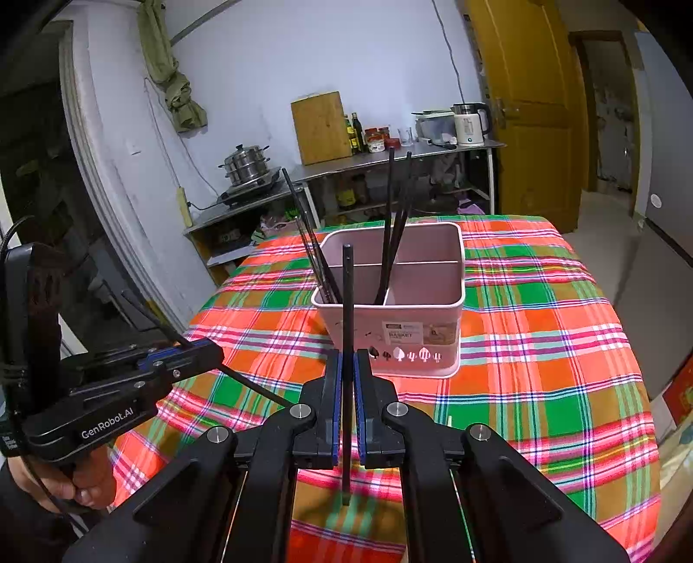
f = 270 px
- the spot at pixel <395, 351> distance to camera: 27.2 cm
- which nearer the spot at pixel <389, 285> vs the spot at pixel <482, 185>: The spot at pixel <389, 285>
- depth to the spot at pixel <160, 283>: 116.1 cm
